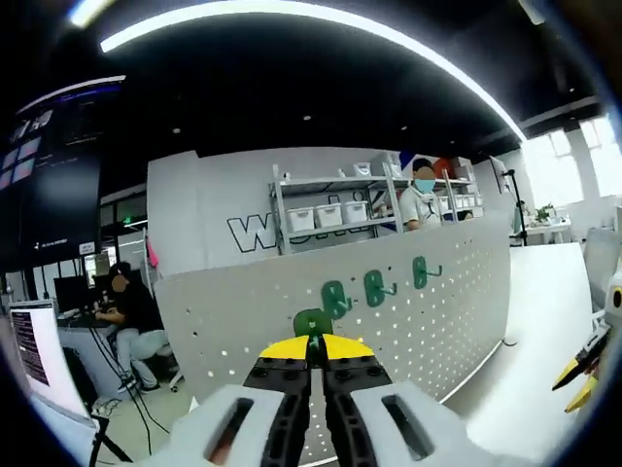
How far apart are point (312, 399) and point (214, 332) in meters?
0.146

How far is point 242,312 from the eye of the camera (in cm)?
18.9

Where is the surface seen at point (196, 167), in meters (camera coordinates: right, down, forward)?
(-1.598, -0.991, 2.395)

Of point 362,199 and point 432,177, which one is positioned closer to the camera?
point 432,177

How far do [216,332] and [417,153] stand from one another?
175.34 inches

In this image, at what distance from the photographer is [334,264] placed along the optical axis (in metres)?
0.217

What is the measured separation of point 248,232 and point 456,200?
352.3 centimetres

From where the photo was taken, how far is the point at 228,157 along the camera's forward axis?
257.7 centimetres

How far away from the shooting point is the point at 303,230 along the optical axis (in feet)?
7.241

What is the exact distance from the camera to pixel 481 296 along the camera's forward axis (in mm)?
299

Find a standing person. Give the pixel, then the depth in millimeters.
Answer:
(424, 199), 1570 millimeters

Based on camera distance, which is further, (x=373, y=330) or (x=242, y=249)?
(x=242, y=249)

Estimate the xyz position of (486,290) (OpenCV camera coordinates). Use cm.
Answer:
(36.4, 10.6, 30.6)

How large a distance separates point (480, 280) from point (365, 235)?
2825mm

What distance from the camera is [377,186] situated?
2.905m

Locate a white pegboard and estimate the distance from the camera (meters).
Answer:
(428,321), 0.251 meters

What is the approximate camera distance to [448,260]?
0.268m

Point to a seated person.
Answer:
(131, 311)

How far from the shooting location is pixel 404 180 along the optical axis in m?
2.801

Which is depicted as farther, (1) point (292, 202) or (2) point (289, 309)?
(1) point (292, 202)
